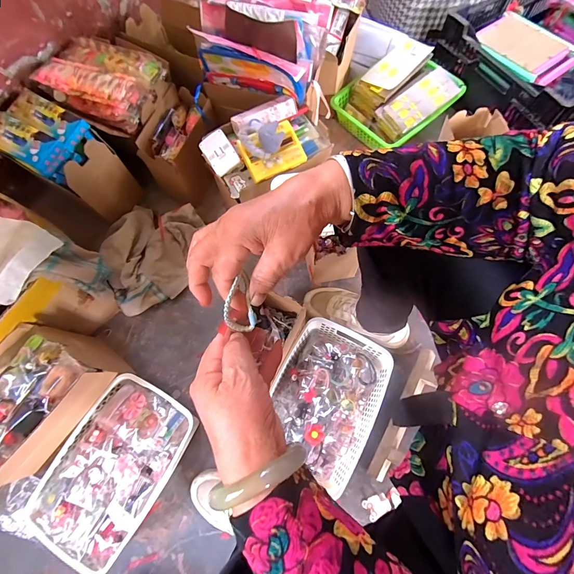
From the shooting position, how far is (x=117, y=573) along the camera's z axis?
0.627 meters

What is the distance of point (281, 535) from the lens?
0.658ft

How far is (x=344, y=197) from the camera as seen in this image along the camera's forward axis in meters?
0.255

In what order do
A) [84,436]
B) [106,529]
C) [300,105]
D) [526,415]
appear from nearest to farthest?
[526,415] → [106,529] → [84,436] → [300,105]

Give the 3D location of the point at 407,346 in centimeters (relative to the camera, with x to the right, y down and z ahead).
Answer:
(27.5, 13.6, 74.8)

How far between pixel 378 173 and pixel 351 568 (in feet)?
0.890

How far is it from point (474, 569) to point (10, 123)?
3.167 feet

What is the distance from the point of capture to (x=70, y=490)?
1.925ft

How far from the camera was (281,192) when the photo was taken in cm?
24.8

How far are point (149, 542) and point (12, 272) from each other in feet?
1.844

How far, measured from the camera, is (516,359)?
228 millimetres

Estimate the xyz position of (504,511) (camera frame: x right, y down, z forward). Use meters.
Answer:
(0.128, 0.132, 0.193)

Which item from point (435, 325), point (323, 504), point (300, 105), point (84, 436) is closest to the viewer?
point (323, 504)

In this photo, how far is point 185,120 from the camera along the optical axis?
0.804m

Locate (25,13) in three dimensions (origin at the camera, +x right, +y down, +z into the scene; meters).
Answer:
(-0.570, -0.595, 0.713)

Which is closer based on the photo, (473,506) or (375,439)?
(473,506)

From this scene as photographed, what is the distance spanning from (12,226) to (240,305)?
0.528m

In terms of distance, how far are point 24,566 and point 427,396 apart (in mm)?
830

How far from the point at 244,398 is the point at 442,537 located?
259 mm

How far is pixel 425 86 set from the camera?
0.863 m

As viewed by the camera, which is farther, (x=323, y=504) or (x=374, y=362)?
(x=374, y=362)

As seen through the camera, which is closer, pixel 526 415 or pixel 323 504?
pixel 526 415

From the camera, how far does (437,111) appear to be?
0.875 m
